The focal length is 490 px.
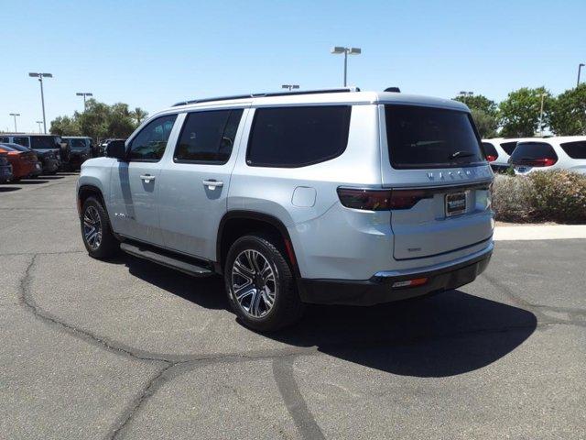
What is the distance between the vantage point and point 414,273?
11.5 ft

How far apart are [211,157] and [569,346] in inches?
136

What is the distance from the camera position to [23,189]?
16.8 m

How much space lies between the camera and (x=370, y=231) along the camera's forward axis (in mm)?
3355

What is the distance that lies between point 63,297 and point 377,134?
369cm

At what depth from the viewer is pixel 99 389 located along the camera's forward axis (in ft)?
10.8

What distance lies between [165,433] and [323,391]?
3.42ft

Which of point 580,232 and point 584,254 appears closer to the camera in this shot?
point 584,254

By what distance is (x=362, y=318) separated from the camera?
15.2 feet

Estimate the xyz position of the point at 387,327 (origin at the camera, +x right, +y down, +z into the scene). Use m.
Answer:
(0.85, 0.97, 4.43)

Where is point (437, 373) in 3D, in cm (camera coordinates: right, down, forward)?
(104, 110, 354)

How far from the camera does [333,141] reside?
3641mm

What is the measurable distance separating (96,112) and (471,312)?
7045cm

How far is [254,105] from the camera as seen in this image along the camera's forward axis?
434cm

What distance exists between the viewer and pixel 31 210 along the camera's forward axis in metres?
11.5

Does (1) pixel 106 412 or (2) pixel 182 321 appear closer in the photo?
(1) pixel 106 412

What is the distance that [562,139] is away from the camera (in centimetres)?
1179

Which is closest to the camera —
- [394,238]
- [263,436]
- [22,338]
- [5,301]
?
[263,436]

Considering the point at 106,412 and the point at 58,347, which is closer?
the point at 106,412

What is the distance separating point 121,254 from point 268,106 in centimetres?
375

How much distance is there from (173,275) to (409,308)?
2.86 meters

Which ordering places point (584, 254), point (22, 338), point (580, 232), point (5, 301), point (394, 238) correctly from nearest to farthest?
1. point (394, 238)
2. point (22, 338)
3. point (5, 301)
4. point (584, 254)
5. point (580, 232)

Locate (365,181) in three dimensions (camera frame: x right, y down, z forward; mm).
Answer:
(494, -264, 3346)
